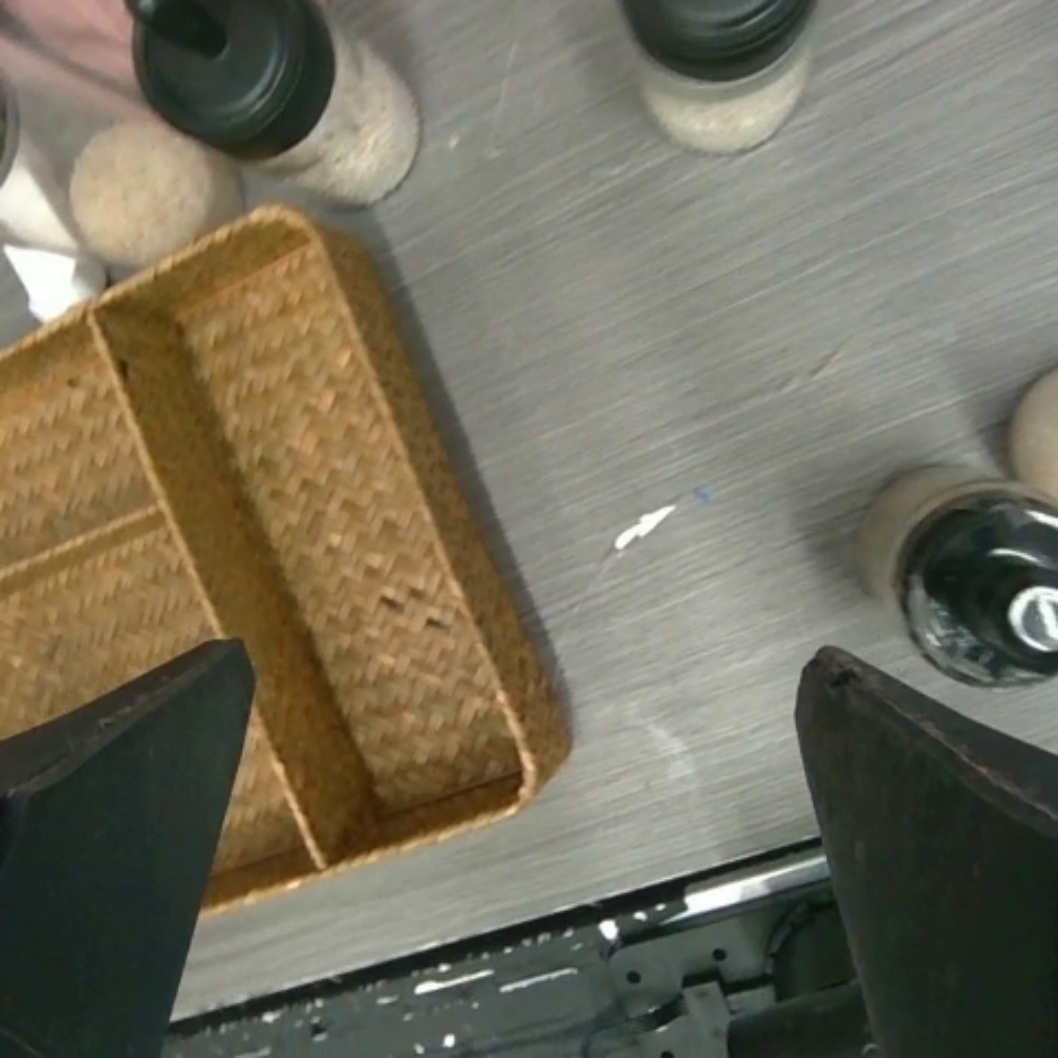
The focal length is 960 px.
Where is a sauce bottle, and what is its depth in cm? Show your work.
Position in the image: (981, 563)
Endpoints: (916, 641), (1053, 503)
Size in the image = √((1053 - 916)² + (641 - 503)²) = 194 px
Real size ≈ 5.5 cm
Distance = focal length · real size / size in the image = 960 · 5.5 / 194 = 27.2 cm
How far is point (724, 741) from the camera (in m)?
0.410
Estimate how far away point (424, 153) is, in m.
0.400
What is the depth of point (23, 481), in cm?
46.2
